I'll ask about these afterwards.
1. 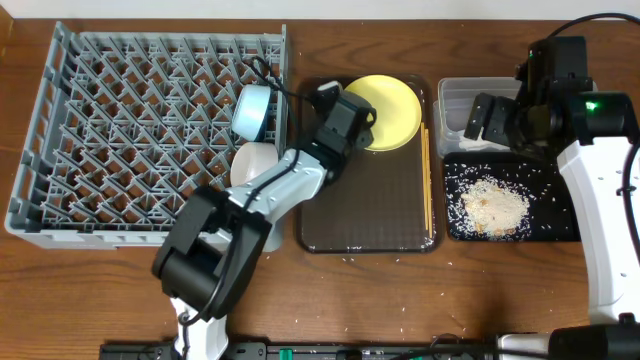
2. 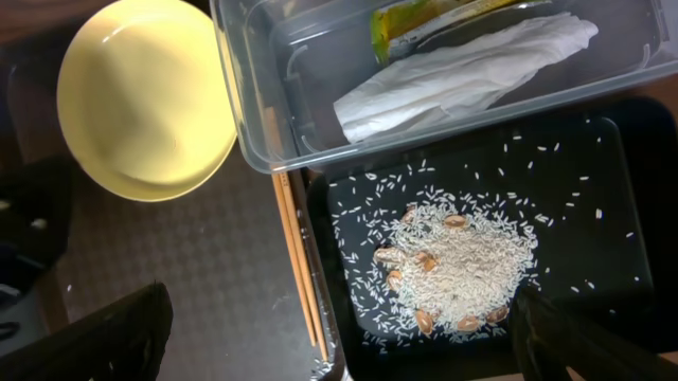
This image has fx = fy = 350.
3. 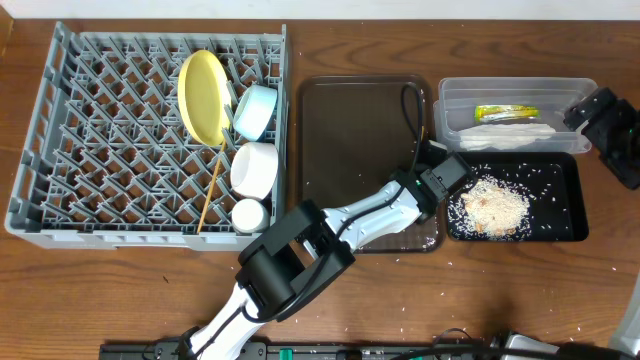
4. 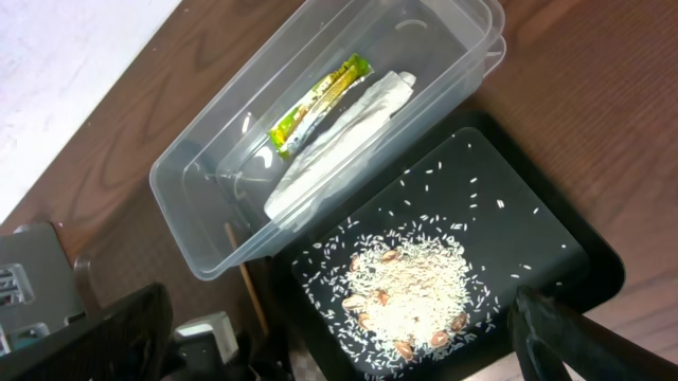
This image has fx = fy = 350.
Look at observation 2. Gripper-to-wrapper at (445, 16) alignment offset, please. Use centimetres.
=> Right: 8.3 cm / up: 8.3 cm.
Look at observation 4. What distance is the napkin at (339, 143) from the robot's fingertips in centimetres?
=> 26.0 cm.
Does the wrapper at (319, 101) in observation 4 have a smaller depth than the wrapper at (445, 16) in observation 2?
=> No.
